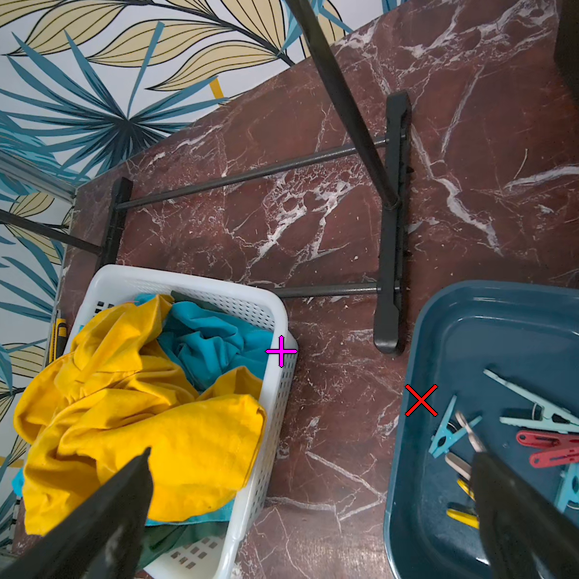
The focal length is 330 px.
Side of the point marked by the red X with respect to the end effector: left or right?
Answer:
Confirmed: right.
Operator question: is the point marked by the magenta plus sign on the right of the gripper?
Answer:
no
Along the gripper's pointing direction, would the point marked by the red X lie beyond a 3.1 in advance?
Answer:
yes
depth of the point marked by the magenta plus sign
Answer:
Approximately 12.1 in.
